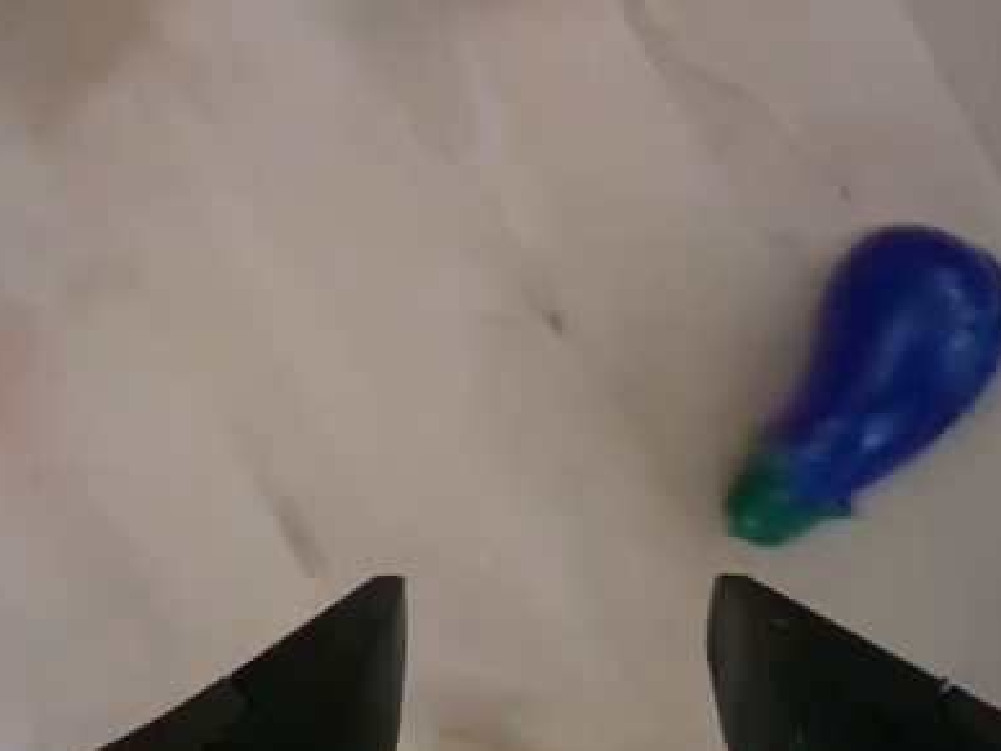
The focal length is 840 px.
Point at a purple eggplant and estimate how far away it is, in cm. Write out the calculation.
Location: (881, 375)
Edge pixels: (822, 521), (955, 239)
Apparent size = sqrt((955 - 822)^2 + (521 - 239)^2) = 312 px
Real size: about 5.8 cm
Distance from the camera = focal length * real size / apparent size = 840 * 5.8 / 312 = 15.6 cm
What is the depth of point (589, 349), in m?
0.196
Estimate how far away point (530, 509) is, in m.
0.206
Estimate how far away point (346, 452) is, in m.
0.215
